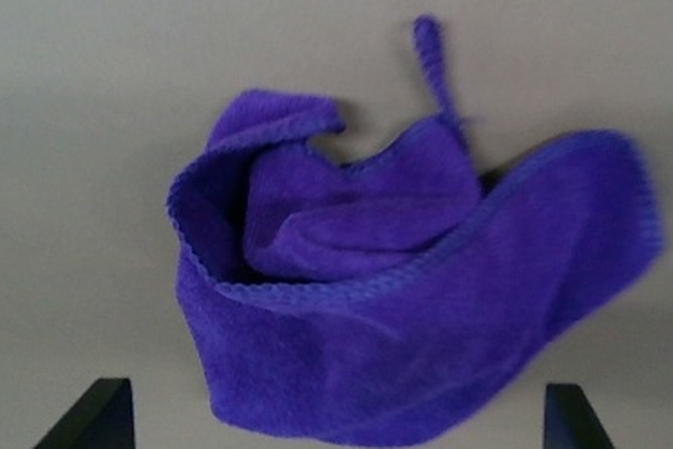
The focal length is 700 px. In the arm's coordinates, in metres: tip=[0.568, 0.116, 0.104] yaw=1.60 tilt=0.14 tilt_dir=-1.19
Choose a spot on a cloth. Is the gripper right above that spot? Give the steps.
Cloth: pixel (364, 297)
Spot straight below the gripper: (373, 318)
Error right in the picture ≈ -0.002 m
Error up in the picture ≈ 0.008 m
Picture right, in the arm's axes = (cos(yaw), sin(yaw)) = (cos(1.60), sin(1.60)) = (-0.029, 1.000)
Picture up, in the arm's axes = (-sin(yaw), cos(yaw)) = (-1.000, -0.029)
Move = error right × picture right + error up × picture up = -0.002 × (-0.029, 1.000) + 0.008 × (-1.000, -0.029) = (-0.008, -0.002) m
Target = tip + move = (0.568, 0.116) + (-0.008, -0.002) = (0.560, 0.114) m
Distance to move = √((-0.008)² + (-0.002)²) = 0.008 m
Lined up (within 0.02 m)? 0.008 < 0.02, so yes
